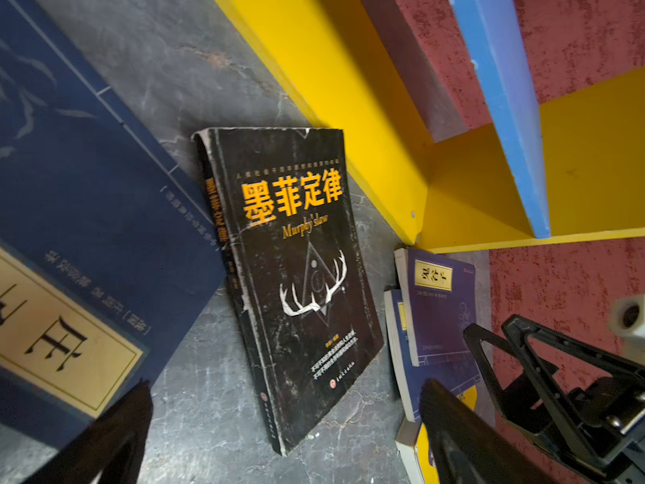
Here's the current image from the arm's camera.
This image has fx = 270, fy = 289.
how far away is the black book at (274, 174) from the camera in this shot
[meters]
0.200 m

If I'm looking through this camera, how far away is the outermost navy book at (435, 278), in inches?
14.6 in

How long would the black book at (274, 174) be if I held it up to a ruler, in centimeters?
20.9 cm

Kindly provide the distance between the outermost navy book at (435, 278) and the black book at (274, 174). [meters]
0.287 m

